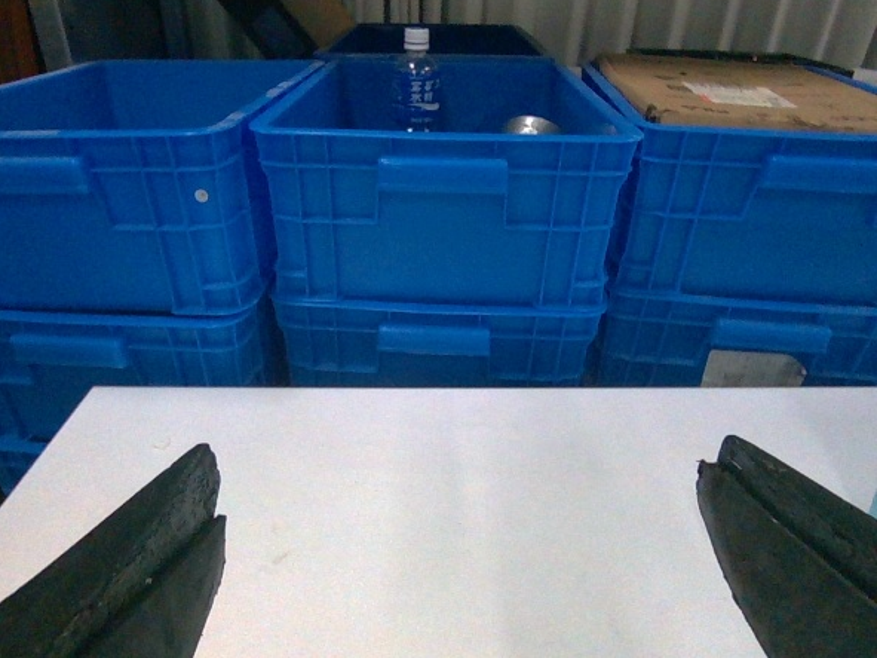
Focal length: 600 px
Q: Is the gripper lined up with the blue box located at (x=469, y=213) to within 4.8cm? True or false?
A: false
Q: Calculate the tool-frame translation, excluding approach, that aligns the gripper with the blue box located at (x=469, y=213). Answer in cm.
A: right by 3.8, then down by 10.9
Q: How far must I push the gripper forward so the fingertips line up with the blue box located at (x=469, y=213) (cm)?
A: 39.8
